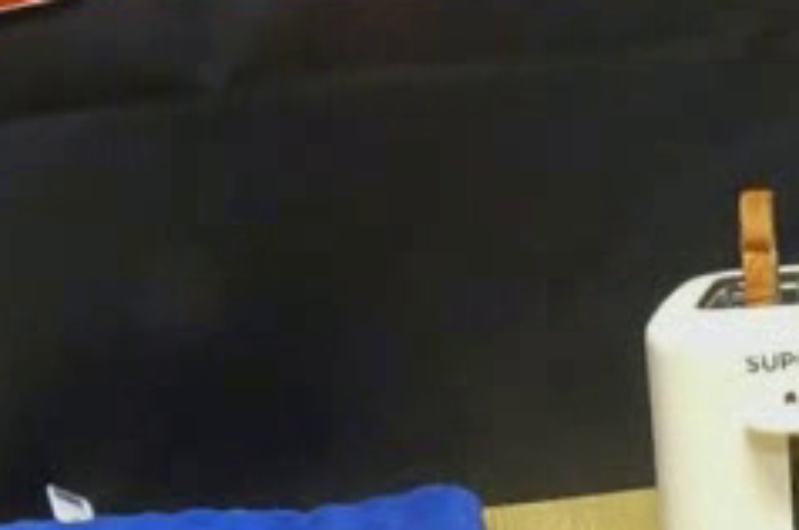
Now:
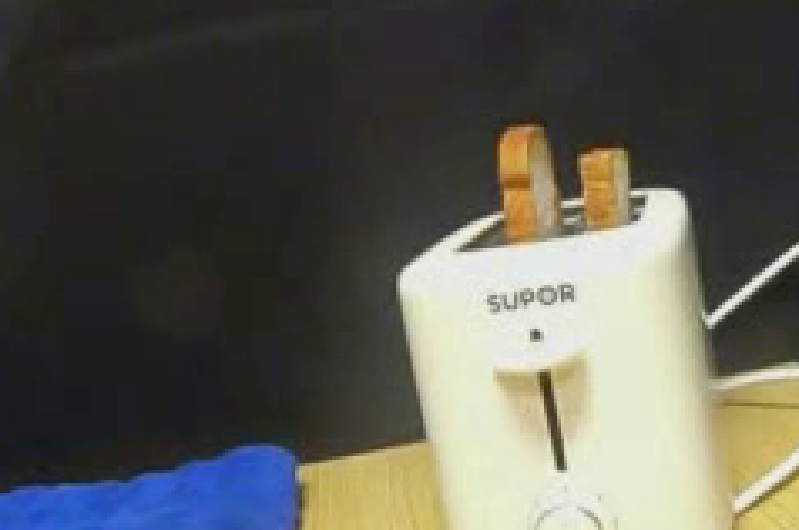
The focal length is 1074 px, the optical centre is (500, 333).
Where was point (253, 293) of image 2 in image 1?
[455, 331]
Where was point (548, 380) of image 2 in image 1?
[797, 442]
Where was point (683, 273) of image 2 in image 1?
out of view
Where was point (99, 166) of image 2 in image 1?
[314, 191]
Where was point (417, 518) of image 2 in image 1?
out of view
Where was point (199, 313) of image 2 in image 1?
[400, 347]
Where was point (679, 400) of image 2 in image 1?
out of view
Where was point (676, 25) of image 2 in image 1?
out of view
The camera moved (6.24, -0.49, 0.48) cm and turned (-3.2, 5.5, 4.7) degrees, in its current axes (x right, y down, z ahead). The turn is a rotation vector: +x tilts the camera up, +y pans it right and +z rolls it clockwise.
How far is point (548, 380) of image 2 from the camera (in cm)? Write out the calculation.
In image 1: (797, 442)
Lens distortion: too large to triangulate
Depth by eye ≈ 43.1 cm
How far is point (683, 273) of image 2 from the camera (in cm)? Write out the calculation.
In image 1: out of view, so can't triangulate
Depth by eye ≈ 43.2 cm
